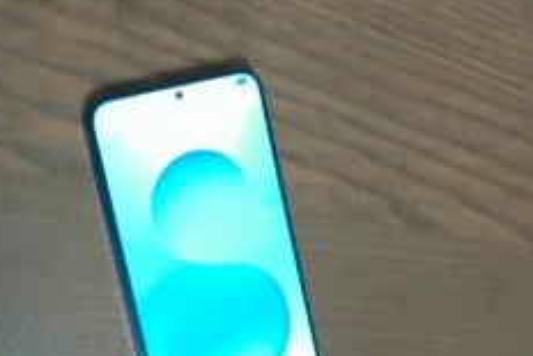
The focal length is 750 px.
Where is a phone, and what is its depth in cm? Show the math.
Position in the image: (182, 141)
Opposite edges: (124, 295), (297, 256)
Size in pixels = sqrt((297 - 124)**2 + (295 - 256)**2) = 177 px
Actual size ~ 7.4 cm
Depth = focal length * actual size / size in pixels = 750 * 7.4 / 177 = 31.4 cm
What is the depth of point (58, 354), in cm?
27.2
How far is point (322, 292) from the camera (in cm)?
33.6
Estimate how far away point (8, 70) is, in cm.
26.7
